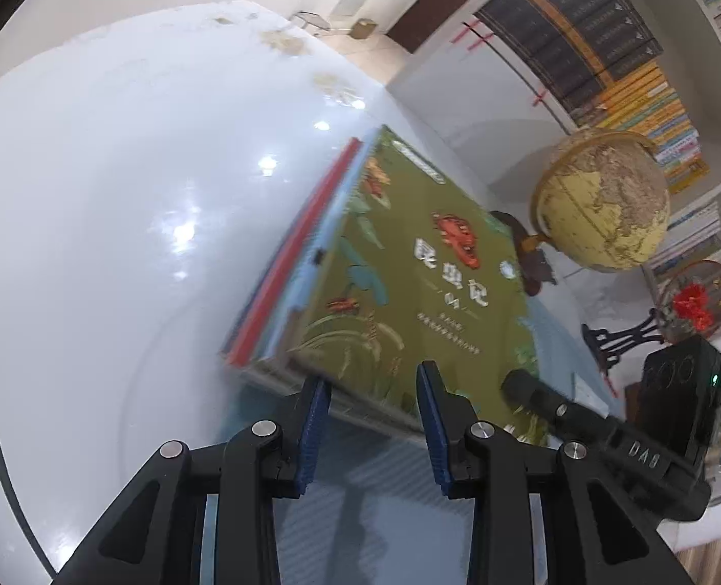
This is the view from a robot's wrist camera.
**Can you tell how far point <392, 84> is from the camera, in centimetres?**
around 42.2 centimetres

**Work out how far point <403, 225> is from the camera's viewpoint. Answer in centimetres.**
around 18.6 centimetres

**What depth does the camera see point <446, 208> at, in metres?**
around 0.232 metres

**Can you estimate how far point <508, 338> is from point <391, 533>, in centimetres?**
around 15.0 centimetres

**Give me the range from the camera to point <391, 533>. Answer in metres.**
around 0.152 metres

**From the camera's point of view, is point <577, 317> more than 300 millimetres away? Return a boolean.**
true

